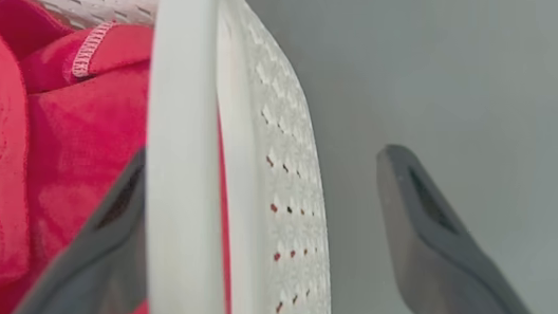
Operator: So is the surface at (460, 162) further from the camera than 11 cm, would you say? Yes or no?
Robot: Yes.
Operator: The surface at (336, 94) nearer to the lens than the surface at (41, 49)? Yes or no?
Robot: No.
Operator: Would the surface at (18, 133) be farther from the viewpoint than the surface at (328, 43)? Yes or no?
Robot: No.
Operator: Estimate the distance between the camera and the surface at (540, 296). Report lengths in cm. Roughly is fine.
Robot: About 19 cm.
Operator: I'd like to know the distance between the surface at (540, 296) and the surface at (18, 133). Report lengths in cm. Roughly is fine.
Robot: About 19 cm.
Operator: I need to know: is the surface at (502, 106) over 31 cm from the camera? Yes or no?
Robot: No.
